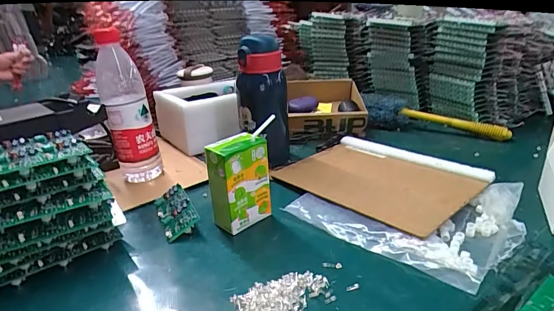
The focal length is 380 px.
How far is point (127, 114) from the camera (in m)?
0.548
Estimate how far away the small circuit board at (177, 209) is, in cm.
50.6
